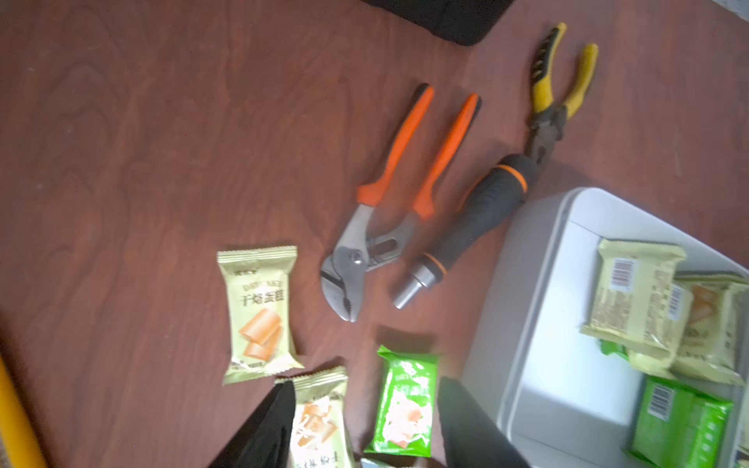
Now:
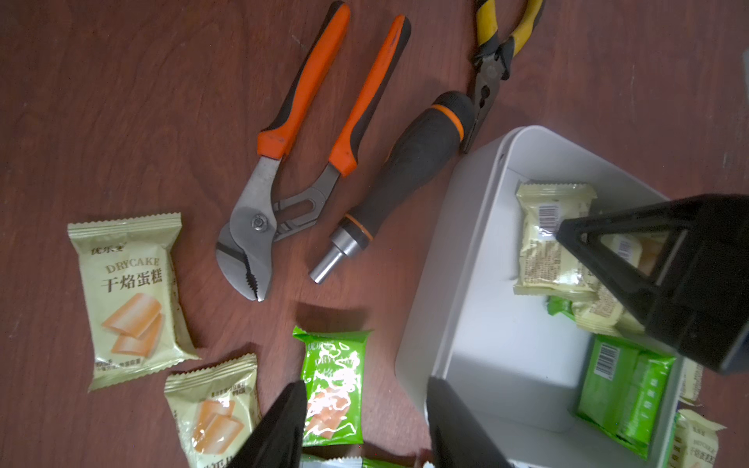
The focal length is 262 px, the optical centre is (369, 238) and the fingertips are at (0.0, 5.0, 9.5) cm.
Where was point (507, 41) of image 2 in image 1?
[560, 110]
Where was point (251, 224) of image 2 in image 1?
[350, 258]
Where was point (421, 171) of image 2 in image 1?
[491, 220]
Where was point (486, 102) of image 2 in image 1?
[542, 160]
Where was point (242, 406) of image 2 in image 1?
[337, 411]
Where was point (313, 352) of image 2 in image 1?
[395, 369]
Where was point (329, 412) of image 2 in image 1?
[405, 424]
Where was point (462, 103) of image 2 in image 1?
[528, 165]
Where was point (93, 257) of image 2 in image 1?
[235, 278]
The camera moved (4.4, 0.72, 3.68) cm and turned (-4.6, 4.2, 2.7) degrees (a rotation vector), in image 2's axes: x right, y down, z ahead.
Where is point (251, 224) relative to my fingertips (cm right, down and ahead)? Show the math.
Match in image 1: (350, 258)
Lens distortion: small
Without the rotation = (350, 258) rotated by (4.6, -4.2, -2.7) degrees = (331, 238)
Parallax in x = 331 - 251 = 80 px
Pixels from centre = 331 - 369 = -38 px
Depth = (focal length · move right - pixels from centre · move ahead) / parallax = (262 · 4.4 - (-38) · 3.68) / 80 = (1152.8 - (-139.84)) / 80 = 1292.64 / 80 = 16.2 cm
Right of the camera = (x - centre x) · depth / focal length = (251 - 369) · 16.2 / 262 = -7.3 cm
Down from the camera = (y - centre y) · depth / focal length = (224 - 238) · 16.2 / 262 = -0.9 cm
From the fingertips = (right, down, depth) - fingertips = (-7.3, -0.9, 16.2) - (0.0, 5.0, 9.5) = (-7.3, -5.9, 6.7) cm
Between the fingers? no
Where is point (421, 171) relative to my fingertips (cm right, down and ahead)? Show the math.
Match in image 1: (491, 220)
Lens distortion: small
Without the rotation = (491, 220) rotated by (4.6, -4.2, -2.7) degrees = (468, 194)
Parallax in x = 468 - 421 = 47 px
Pixels from centre = 468 - 369 = 99 px
Depth = (focal length · move right - pixels from centre · move ahead) / parallax = (262 · 4.4 - 99 · 3.68) / 47 = (1152.8 - 364.32) / 47 = 788.48 / 47 = 16.8 cm
Right of the camera ≈ 3.3 cm
Down from the camera ≈ -4.0 cm
From the fingertips = (right, down, depth) - fingertips = (3.3, -4.0, 16.8) - (0.0, 5.0, 9.5) = (3.3, -9.0, 7.3) cm
Between the fingers? no
